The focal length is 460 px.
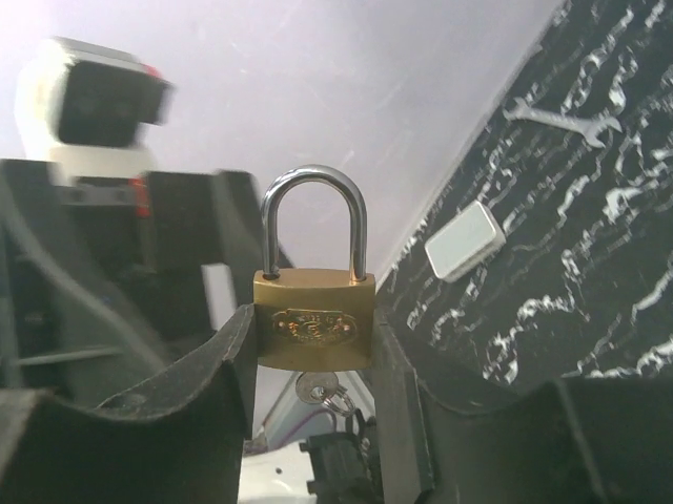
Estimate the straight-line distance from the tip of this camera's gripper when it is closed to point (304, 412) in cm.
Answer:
69.4

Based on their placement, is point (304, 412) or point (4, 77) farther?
point (304, 412)

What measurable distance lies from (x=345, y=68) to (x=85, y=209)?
52.7 cm

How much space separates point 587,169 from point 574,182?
19 mm

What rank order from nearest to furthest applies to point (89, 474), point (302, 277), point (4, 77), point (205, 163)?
point (89, 474), point (302, 277), point (4, 77), point (205, 163)

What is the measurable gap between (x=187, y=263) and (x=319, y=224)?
52.3cm

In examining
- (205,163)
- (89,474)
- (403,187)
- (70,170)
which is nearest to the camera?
(89,474)

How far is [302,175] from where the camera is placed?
134 millimetres

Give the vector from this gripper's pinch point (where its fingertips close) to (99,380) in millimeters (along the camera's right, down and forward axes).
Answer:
(-78, 25, 8)

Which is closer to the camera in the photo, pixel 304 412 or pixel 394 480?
pixel 394 480

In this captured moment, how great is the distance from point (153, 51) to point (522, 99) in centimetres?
50.5

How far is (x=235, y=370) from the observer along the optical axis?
3.67 inches

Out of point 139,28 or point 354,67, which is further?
point 354,67

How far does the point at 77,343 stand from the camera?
163 mm

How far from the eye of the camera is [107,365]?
0.15m

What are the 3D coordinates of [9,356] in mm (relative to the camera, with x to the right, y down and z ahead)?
(-120, 38, 162)

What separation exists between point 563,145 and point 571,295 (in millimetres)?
200

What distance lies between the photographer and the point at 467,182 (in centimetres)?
69.0

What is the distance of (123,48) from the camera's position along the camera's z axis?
21.24 inches

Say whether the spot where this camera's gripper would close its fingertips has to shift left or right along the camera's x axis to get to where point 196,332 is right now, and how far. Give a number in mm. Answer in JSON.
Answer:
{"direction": "left", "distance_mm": 67}

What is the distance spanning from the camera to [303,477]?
1.606ft

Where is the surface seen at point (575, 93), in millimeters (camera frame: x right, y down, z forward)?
(308, -204, 594)

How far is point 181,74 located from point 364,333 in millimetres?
545

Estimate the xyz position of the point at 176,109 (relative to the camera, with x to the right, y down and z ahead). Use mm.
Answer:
(-210, -186, 591)

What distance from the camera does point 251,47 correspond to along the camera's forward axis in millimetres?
593

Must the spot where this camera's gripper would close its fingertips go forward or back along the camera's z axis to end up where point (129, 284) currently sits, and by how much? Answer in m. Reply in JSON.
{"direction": "forward", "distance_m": 0.060}

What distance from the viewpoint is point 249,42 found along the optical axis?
0.59 meters
